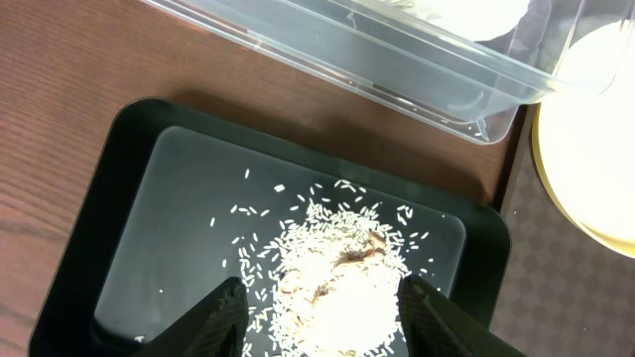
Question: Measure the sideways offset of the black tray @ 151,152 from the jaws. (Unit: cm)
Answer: left 12.5

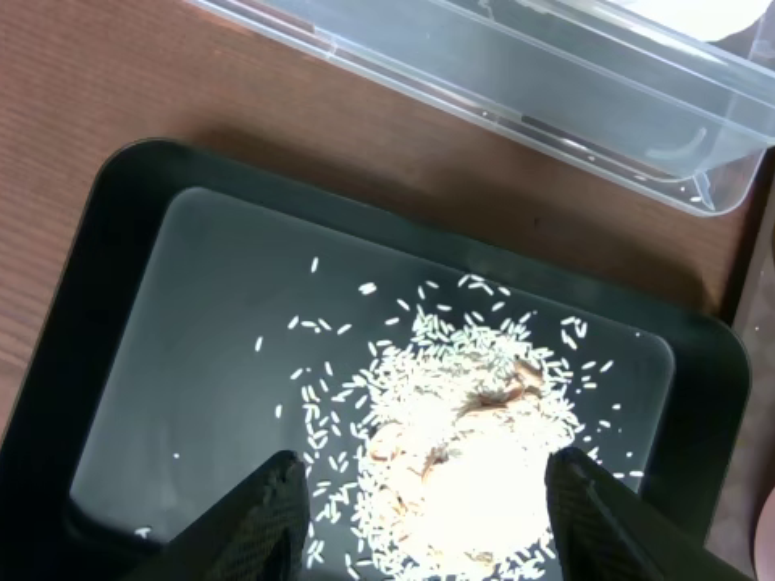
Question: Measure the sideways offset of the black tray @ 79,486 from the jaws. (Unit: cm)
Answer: left 15.3

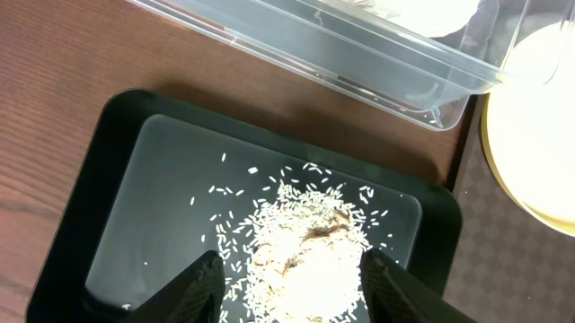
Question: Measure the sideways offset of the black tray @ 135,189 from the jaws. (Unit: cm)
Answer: left 12.6

